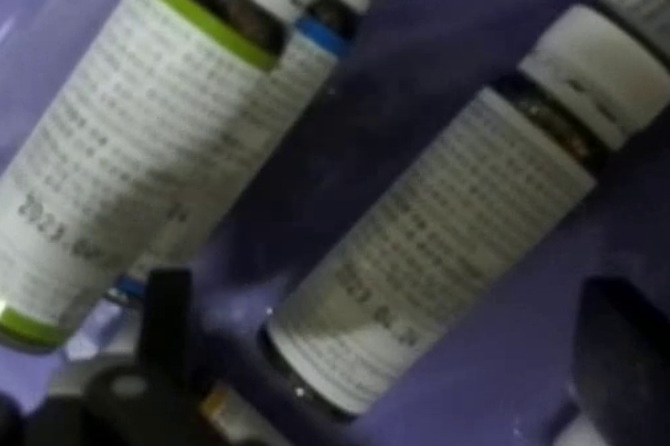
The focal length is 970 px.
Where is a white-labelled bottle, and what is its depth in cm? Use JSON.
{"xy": [500, 179], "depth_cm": 15.0}
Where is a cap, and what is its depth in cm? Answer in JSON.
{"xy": [600, 73], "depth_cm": 14.5}
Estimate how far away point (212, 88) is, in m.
0.142
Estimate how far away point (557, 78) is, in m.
0.148
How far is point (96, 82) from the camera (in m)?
0.146
